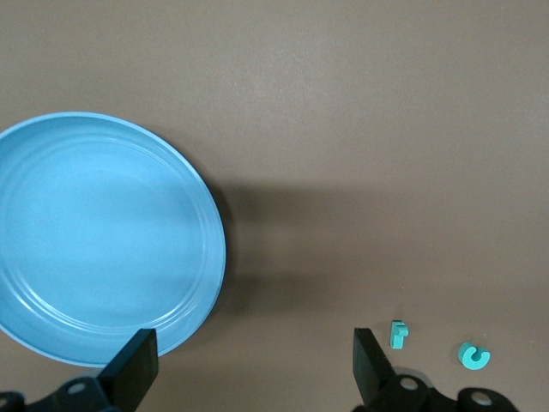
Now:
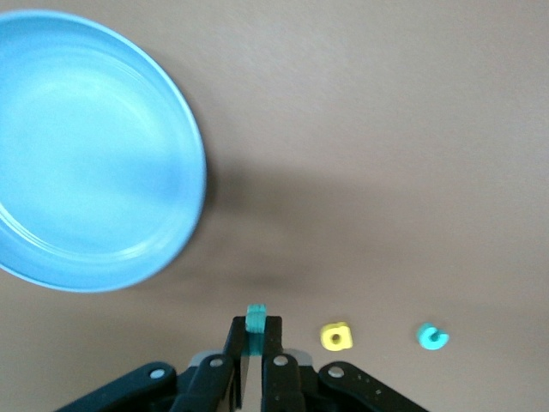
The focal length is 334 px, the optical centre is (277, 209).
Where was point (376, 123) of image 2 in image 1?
[380, 157]
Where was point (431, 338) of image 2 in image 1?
[473, 358]
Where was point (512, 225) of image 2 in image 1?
[533, 233]
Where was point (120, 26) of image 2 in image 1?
[125, 109]
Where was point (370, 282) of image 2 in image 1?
[400, 311]
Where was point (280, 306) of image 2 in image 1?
[316, 348]
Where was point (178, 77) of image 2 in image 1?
[185, 147]
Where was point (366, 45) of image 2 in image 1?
[358, 88]
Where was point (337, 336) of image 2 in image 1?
hidden
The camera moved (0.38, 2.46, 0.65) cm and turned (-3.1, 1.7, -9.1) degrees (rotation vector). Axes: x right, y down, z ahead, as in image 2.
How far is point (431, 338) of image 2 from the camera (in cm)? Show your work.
In image 1: (473, 358)
Lens distortion: small
With the camera's turn undone = (473, 358) rotated by (3.1, -1.7, 9.1) degrees = (432, 362)
Disparity in y = 362 - 338 = 24 px
Pixels from centre = 362 - 209 = 153 px
Depth = (focal length * move down - pixels from centre * move ahead) / disparity = (334 * 2.46 - 153 * 0.65) / 24 = (821.64 - 99.45) / 24 = 722.19 / 24 = 30.1 cm
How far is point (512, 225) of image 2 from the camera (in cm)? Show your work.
In image 1: (533, 233)
Lens distortion: small
With the camera's turn undone = (533, 233) rotated by (3.1, -1.7, 9.1) degrees = (511, 253)
Disparity in y = 253 - 225 = 28 px
Pixels from centre = 253 - 209 = 44 px
Depth = (focal length * move down - pixels from centre * move ahead) / disparity = (334 * 2.46 - 44 * 0.65) / 28 = (821.64 - 28.6) / 28 = 793.04 / 28 = 28.3 cm
